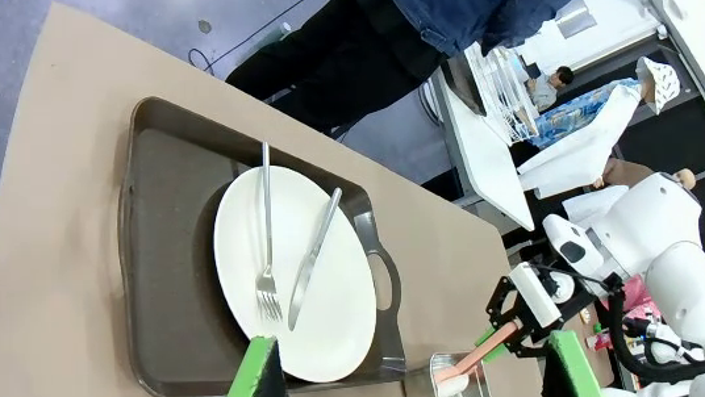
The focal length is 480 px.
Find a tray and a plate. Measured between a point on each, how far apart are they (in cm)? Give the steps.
Tray: at (166, 247), depth ≈ 40.1 cm
Plate: at (324, 287), depth ≈ 56.3 cm
Difference across the image ≈ 13.4 cm
Depth difference = 56.3 − 40.1 = 16.2 cm
Straight-line distance = √(difference across the image² + depth difference²) = √(13.4² + 16.2²) = 21.0 cm
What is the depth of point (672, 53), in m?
3.969
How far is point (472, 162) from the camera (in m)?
1.466
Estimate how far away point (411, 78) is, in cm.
119.2
